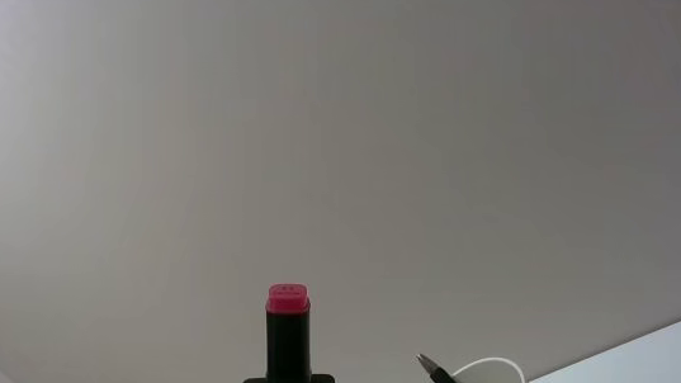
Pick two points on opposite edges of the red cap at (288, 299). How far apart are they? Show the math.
Actual span ≈ 1.2 cm
Endpoints: (268, 299), (307, 299)
Span in pixels = 307 - 268 = 39 px
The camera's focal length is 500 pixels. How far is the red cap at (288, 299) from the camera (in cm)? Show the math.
Depth = focal length * actual span / span in pixels = 500 * 1.2 / 39 = 15.4 cm
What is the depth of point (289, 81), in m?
0.408
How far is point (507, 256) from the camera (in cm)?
41.9
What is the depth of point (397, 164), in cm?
41.2
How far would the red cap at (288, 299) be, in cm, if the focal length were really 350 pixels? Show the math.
Depth = focal length * actual span / span in pixels = 350 * 1.2 / 39 = 10.8 cm
